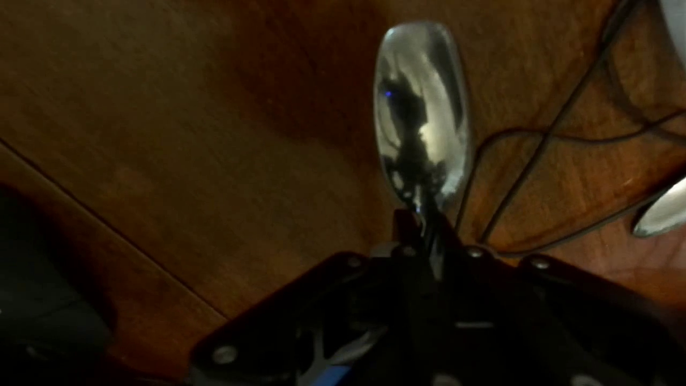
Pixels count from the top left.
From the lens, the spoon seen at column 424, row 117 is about 14.3 centimetres away.
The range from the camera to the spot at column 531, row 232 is 23.6 centimetres.
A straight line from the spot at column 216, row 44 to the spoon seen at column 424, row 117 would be 8.4 centimetres long.
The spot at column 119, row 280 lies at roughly 19.8 centimetres from the camera.
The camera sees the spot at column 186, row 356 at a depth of 23.6 centimetres.
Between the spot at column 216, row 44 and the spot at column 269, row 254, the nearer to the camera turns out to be the spot at column 216, row 44.
